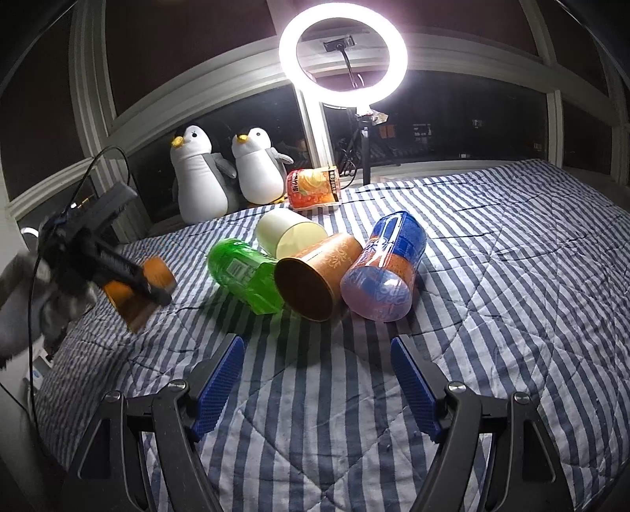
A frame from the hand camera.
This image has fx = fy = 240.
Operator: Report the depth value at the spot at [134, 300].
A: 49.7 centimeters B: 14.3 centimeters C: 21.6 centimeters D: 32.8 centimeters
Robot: C
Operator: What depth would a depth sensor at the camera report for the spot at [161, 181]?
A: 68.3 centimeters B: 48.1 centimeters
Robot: A
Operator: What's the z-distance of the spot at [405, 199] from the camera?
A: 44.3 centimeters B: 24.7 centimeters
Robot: A
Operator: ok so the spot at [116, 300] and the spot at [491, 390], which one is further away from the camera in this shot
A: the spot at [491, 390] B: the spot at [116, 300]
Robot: B
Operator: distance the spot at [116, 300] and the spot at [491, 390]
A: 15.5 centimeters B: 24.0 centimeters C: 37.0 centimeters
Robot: C
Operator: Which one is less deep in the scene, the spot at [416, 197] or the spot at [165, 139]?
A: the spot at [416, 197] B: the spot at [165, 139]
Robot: A
